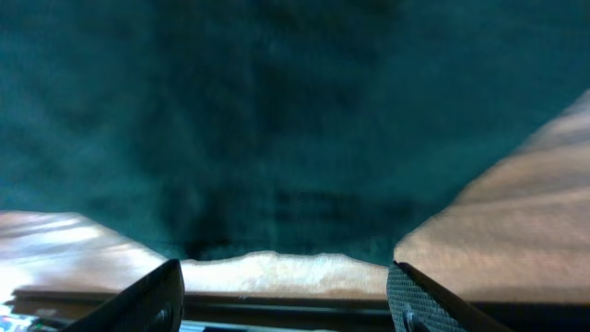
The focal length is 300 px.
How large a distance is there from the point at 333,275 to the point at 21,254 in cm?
24.1

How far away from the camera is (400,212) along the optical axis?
0.10 metres

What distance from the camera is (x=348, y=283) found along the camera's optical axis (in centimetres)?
14.5

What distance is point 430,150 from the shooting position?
7.6cm

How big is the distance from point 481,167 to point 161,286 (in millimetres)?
87

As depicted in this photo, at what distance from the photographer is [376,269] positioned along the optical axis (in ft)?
0.42

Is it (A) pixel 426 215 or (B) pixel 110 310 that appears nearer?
(B) pixel 110 310

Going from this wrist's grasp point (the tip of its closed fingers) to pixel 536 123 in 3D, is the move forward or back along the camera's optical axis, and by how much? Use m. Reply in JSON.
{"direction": "back", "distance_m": 0.032}

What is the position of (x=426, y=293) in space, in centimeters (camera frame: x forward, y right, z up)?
(7.0, 3.2, -3.0)

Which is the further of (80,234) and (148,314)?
(80,234)

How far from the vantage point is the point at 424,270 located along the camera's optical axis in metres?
0.12

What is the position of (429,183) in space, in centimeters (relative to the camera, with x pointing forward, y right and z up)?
(8.3, 3.8, -0.5)

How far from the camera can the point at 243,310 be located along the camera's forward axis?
0.20 metres

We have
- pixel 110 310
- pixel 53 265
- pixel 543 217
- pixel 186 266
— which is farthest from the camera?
pixel 53 265

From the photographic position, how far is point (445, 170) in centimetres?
7.8

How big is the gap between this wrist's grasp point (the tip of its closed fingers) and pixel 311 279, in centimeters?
6.1

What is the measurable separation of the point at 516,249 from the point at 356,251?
53mm

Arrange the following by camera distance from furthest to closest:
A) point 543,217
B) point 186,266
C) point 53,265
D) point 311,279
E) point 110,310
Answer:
point 53,265 > point 186,266 > point 311,279 > point 543,217 > point 110,310

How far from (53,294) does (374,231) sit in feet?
1.29

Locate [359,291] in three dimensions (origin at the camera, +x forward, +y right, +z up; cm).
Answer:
(15.1, 3.4, -6.4)

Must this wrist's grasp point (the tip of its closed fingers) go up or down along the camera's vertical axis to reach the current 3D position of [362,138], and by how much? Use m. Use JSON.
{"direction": "up", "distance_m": 0.042}

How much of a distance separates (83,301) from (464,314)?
1.185 feet

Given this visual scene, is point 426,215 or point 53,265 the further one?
point 53,265

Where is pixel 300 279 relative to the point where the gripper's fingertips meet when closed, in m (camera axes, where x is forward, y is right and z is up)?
(0.058, 0.004, -0.024)

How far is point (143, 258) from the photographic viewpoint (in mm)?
173

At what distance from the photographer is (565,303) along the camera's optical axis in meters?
0.12

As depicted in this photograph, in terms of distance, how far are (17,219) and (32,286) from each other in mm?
243
